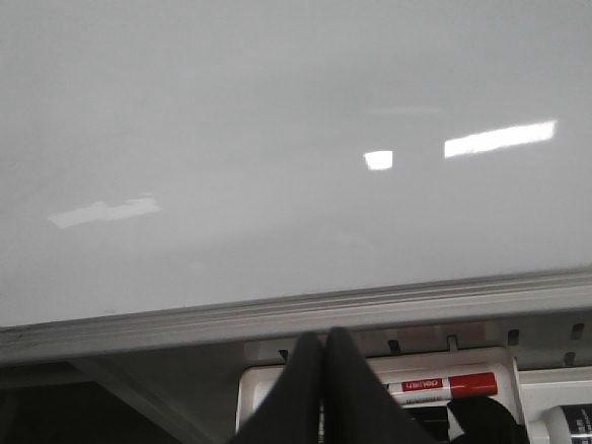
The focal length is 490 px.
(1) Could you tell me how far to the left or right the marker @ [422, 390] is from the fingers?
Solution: Right by 67 millimetres.
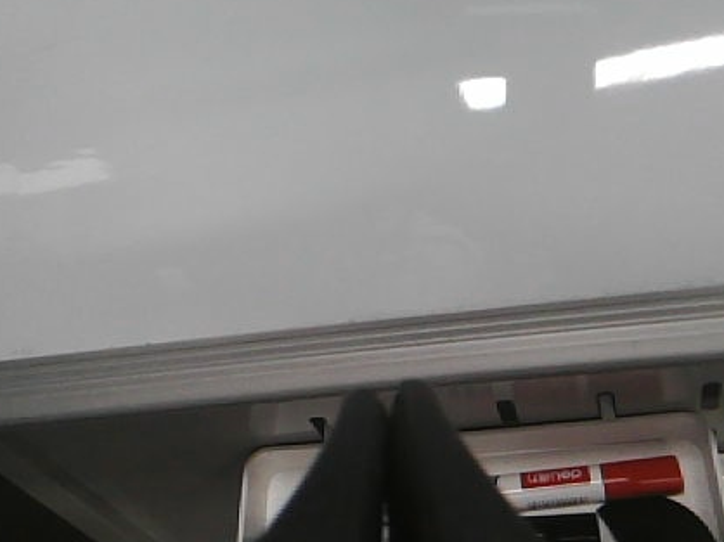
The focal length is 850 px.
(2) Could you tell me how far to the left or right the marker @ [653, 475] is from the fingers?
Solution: Right by 105 millimetres.
